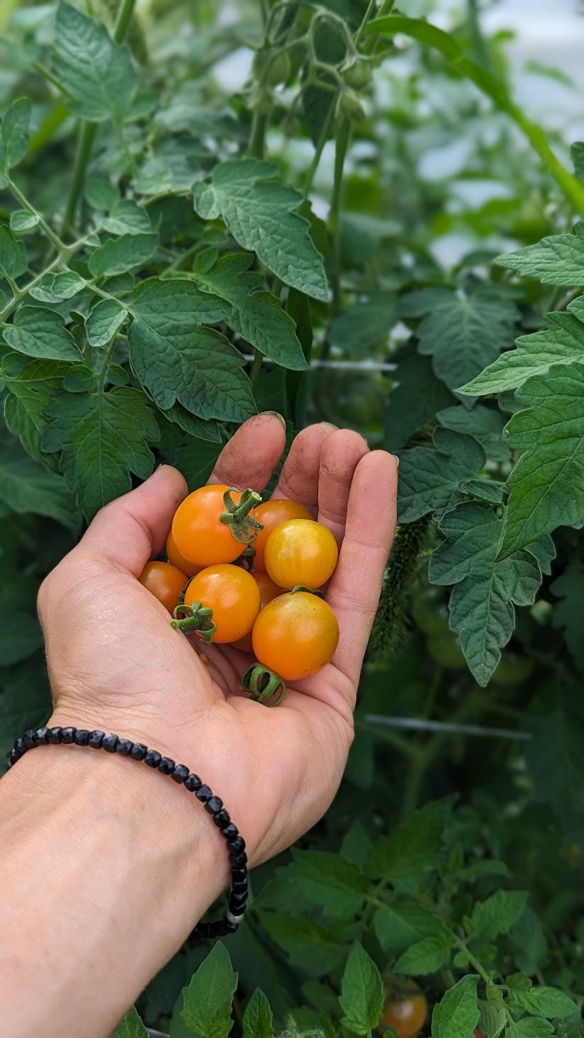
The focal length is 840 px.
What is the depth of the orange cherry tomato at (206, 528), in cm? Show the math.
Edge pixels: (206, 485), (228, 563)
Real size ≈ 2.8 cm
Apparent size = √((228 − 206)² + (563 − 485)²) = 81 px
Distance from the camera = focal length × real size / apparent size = 840 × 2.8 / 81 = 29.0 cm
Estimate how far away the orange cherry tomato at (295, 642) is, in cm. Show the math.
Edge pixels: (295, 591), (295, 682)
Real size ≈ 3.0 cm
Apparent size = 682 − 591 = 91 px
Distance from the camera = focal length × real size / apparent size = 840 × 3.0 / 91 = 27.7 cm
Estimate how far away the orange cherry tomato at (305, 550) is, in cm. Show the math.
Edge pixels: (263, 554), (338, 554)
Real size ≈ 2.6 cm
Apparent size = 338 − 263 = 75 px
Distance from the camera = focal length × real size / apparent size = 840 × 2.6 / 75 = 29.1 cm
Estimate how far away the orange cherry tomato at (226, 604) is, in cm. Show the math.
Edge pixels: (222, 564), (222, 644)
Real size ≈ 2.7 cm
Apparent size = 644 − 564 = 80 px
Distance from the camera = focal length × real size / apparent size = 840 × 2.7 / 80 = 28.4 cm
